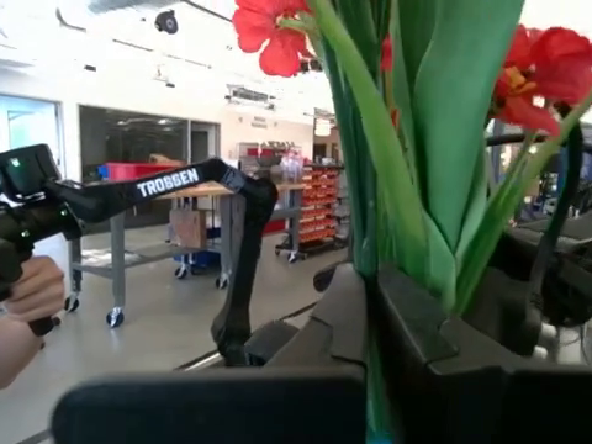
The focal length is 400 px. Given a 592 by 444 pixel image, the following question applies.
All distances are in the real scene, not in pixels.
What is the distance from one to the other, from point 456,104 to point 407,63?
0.017 meters

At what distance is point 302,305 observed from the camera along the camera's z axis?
320.0 centimetres

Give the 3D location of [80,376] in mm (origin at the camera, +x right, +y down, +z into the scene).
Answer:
(-1185, 856, 2287)

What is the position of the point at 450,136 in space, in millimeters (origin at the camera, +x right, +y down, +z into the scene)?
(42, -23, 105)

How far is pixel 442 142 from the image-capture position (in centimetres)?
10.6

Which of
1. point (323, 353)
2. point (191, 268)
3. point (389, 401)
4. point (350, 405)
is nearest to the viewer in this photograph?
point (350, 405)

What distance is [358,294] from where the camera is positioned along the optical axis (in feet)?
0.274

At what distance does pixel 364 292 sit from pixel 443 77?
60 millimetres

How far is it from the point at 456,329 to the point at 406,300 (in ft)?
0.046

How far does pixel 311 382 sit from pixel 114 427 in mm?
18

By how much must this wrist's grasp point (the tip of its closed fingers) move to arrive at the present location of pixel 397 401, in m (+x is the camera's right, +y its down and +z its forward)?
(0.002, 0.017, -0.033)

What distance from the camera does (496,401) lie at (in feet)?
0.130

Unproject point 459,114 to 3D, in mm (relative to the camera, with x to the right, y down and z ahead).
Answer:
(43, -29, 103)

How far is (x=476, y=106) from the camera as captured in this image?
0.102m

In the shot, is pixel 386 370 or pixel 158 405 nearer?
pixel 158 405

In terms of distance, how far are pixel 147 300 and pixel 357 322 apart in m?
3.475

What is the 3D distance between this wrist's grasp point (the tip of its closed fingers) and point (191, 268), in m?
4.047

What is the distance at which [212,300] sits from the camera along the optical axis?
3.302 m

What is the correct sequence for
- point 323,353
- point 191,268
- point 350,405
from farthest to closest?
point 191,268 > point 323,353 > point 350,405

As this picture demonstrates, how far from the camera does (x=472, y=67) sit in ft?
0.323

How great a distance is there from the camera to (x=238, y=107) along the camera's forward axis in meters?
4.677

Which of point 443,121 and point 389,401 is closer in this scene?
point 389,401

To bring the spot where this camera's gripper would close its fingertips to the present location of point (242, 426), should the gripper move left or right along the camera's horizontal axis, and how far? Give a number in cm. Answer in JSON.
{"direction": "left", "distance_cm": 2.2}

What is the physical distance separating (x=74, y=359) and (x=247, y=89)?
132.44 inches

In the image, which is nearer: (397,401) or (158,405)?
(158,405)

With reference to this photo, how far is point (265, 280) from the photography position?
3729 mm

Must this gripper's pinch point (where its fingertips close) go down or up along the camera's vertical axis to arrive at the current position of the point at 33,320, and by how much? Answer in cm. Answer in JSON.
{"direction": "down", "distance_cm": 8.0}
